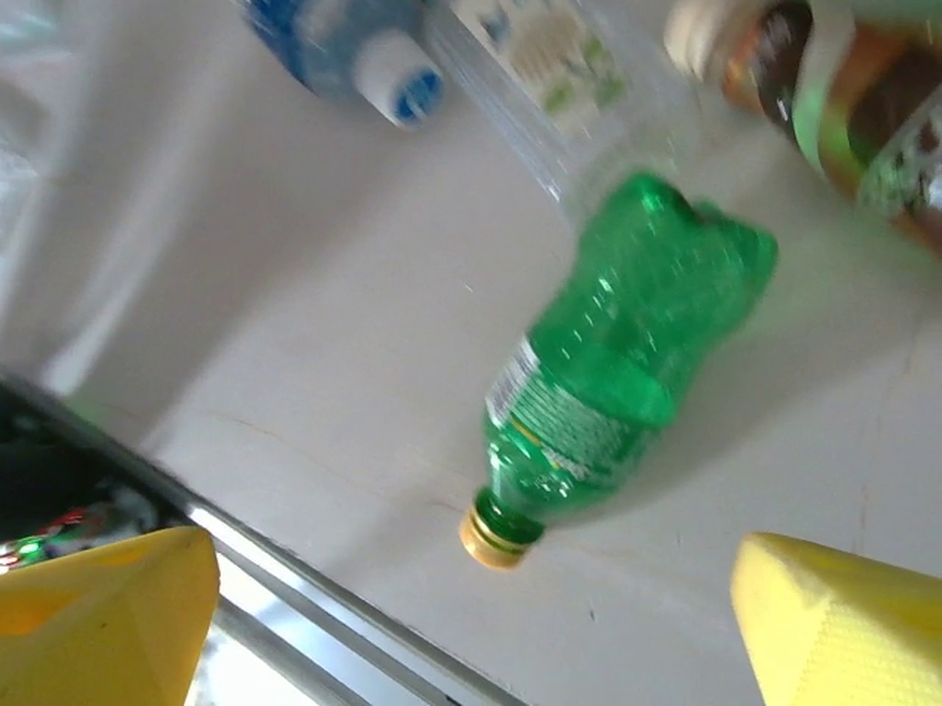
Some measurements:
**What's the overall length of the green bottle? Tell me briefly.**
158 millimeters end to end.

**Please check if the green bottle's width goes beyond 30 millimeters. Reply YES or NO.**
YES

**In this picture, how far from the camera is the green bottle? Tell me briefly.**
185 millimeters.

